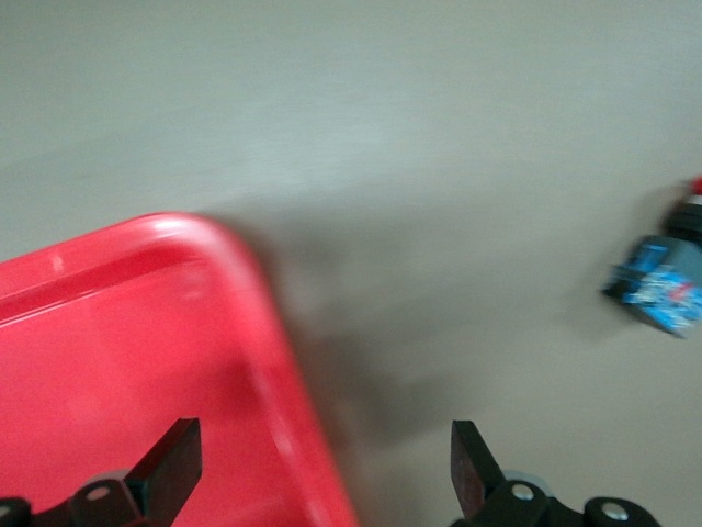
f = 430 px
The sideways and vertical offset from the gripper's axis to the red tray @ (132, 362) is ten centimetres left and one centimetre up.
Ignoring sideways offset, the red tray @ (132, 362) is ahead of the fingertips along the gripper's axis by five centimetres.
